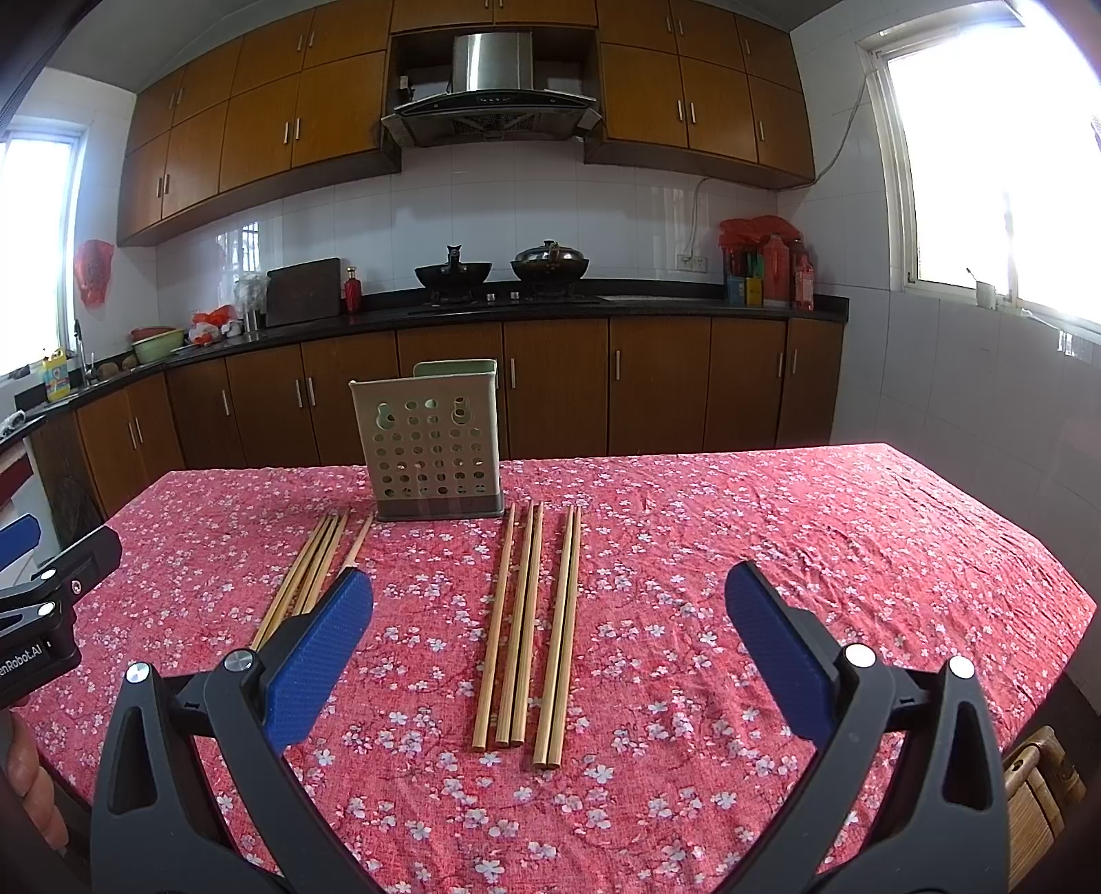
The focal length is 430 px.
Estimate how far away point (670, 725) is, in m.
0.193
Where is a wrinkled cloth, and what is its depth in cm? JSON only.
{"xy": [682, 756], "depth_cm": 17.2}
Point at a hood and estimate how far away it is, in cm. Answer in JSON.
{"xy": [495, 100], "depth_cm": 123.4}
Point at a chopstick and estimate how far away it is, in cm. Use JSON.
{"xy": [506, 551], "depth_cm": 35.4}
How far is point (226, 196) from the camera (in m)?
1.276
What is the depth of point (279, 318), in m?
1.747
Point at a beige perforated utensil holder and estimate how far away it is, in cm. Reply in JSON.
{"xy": [430, 426], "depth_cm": 37.4}
